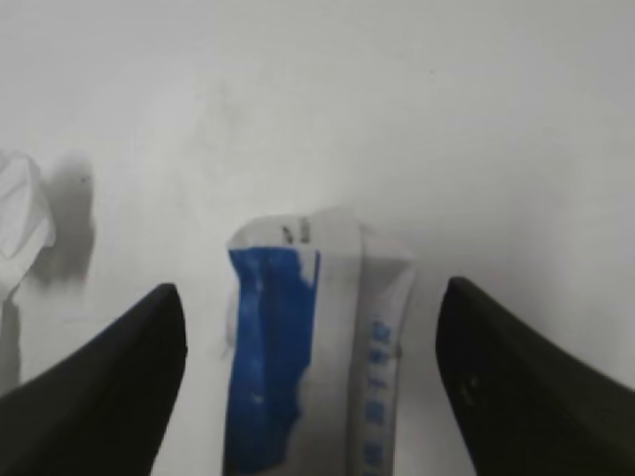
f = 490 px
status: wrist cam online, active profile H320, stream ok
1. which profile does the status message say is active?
H320
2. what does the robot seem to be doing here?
it looks like it's lining up to pick something up off a pale surface.
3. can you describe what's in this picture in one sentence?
a blurry close-up of a shiny blue and white item that looks like a wrapper or packet on a pale surface, with two dark gripper fingers on either side and something white and crumpled at the left edge.
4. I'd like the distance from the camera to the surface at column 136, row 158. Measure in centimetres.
around 17.9 cm
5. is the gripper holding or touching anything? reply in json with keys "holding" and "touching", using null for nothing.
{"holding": null, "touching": null}
